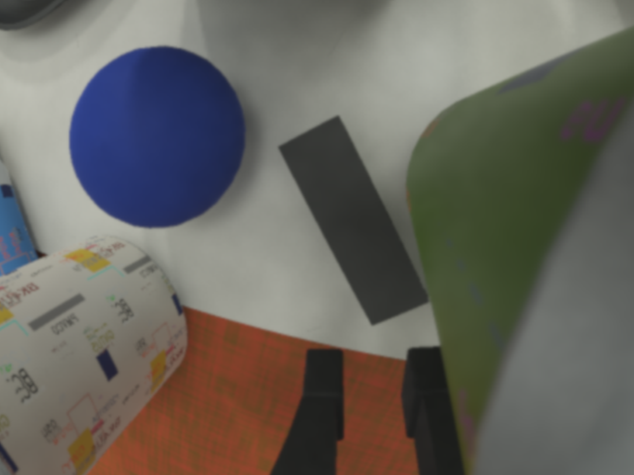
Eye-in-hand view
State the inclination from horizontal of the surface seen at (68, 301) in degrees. Approx. 90°.
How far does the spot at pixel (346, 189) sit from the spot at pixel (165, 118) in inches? Approx. 3 inches.
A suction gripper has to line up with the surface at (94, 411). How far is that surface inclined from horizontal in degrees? Approx. 90°.
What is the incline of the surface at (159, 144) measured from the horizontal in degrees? Approx. 36°.
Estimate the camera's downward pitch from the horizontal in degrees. Approx. 71°.
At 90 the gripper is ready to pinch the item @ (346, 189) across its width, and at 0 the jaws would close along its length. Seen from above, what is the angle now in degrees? Approx. 63°.
